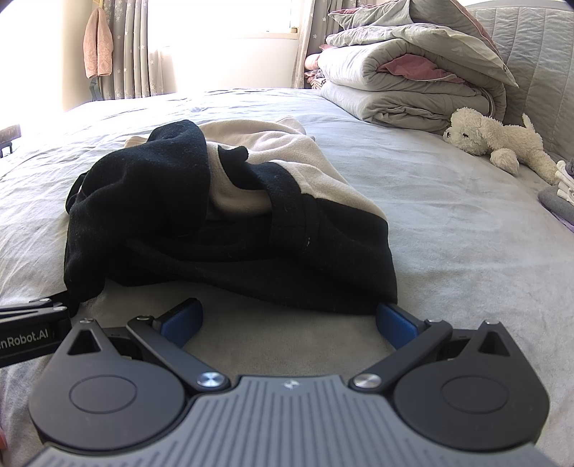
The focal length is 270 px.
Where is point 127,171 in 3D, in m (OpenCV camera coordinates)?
(-0.085, -0.036, 0.119)

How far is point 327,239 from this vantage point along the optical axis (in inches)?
5.76

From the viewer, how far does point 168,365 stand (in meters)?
0.061

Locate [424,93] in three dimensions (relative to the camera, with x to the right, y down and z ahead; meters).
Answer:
(0.362, -0.388, 0.573)

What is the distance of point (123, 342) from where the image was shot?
0.248ft

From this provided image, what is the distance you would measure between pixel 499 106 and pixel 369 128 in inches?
21.66

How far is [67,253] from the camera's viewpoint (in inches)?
5.29

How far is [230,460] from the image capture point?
0.033 metres

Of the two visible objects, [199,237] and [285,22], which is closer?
[199,237]

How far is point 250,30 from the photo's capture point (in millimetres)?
1874

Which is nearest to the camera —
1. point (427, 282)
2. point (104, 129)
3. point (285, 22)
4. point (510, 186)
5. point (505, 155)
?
point (427, 282)

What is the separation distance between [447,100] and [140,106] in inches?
43.19

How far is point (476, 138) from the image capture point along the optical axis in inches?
17.77

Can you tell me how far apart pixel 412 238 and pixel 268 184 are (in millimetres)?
131

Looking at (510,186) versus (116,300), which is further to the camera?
(510,186)

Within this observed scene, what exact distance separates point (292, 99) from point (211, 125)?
61.2cm

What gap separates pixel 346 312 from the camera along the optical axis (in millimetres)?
146

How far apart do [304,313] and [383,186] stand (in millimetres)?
209

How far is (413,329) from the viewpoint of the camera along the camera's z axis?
0.093 m

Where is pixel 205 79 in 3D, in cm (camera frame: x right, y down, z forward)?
(-76.9, -145.2, 205.3)

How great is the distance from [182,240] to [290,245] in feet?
0.194

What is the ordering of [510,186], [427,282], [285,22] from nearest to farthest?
[427,282] < [510,186] < [285,22]

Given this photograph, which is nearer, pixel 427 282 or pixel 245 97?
pixel 427 282
